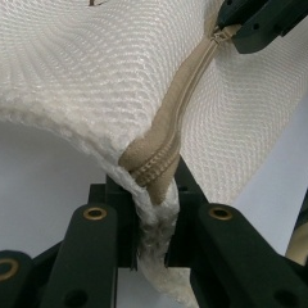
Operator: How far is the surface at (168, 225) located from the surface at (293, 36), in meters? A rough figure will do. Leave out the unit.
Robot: 0.22
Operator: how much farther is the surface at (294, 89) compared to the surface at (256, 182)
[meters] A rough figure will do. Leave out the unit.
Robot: 0.05
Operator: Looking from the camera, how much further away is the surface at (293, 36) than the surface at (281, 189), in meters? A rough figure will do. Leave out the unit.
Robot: 0.07
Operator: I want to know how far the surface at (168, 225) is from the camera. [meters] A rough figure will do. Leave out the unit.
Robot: 0.08
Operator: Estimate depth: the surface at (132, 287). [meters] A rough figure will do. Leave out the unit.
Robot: 0.10
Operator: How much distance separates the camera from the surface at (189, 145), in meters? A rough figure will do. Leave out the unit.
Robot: 0.14
